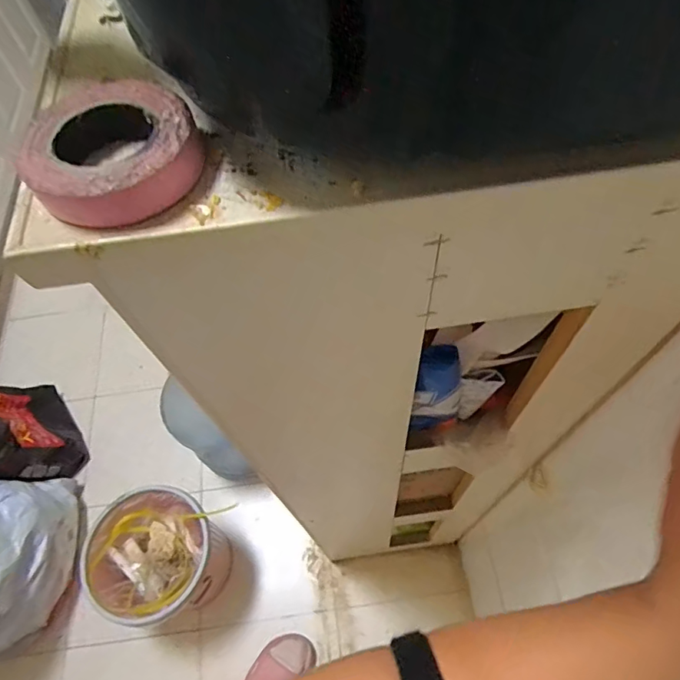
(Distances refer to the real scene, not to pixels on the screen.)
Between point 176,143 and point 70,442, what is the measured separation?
1305 millimetres

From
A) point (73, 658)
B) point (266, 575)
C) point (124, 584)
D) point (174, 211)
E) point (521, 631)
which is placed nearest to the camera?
point (174, 211)

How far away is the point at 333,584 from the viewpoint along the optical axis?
3.752 feet

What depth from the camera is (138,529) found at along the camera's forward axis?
1.011 m

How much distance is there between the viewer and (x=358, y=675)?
268 millimetres

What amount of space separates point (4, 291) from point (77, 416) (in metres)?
0.514

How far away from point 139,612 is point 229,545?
291 mm

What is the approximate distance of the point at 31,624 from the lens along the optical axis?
3.452 feet

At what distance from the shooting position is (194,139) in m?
0.174

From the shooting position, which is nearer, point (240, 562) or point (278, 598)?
point (240, 562)

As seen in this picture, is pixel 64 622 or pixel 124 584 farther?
pixel 64 622

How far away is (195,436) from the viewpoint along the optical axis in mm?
1053

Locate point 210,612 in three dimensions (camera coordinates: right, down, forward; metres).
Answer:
(-0.293, 0.618, 1.149)

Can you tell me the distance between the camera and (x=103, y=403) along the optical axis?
4.706 feet

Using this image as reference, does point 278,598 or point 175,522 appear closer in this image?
point 175,522

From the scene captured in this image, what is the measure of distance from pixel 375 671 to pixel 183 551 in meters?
0.836

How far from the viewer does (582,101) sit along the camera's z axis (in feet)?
0.759

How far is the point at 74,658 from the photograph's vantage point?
1.055 meters

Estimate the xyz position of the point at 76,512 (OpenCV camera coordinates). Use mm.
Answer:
(-618, 404, 1187)

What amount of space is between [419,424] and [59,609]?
1077 mm

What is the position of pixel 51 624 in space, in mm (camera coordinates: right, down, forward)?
(-627, 617, 1099)

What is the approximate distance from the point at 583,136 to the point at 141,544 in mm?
1085

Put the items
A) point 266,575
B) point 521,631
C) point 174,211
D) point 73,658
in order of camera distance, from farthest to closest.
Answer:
1. point 266,575
2. point 73,658
3. point 521,631
4. point 174,211
